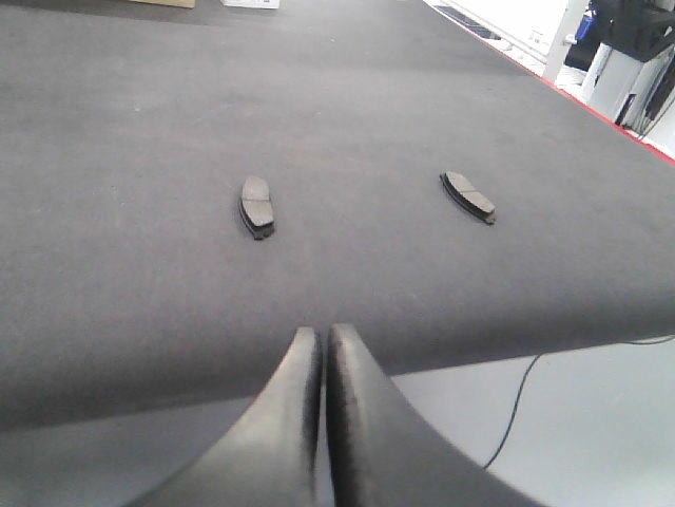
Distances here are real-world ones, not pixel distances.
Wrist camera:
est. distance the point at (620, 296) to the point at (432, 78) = 64 cm
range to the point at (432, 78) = 110 cm
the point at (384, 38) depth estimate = 129 cm
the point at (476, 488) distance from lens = 6 cm
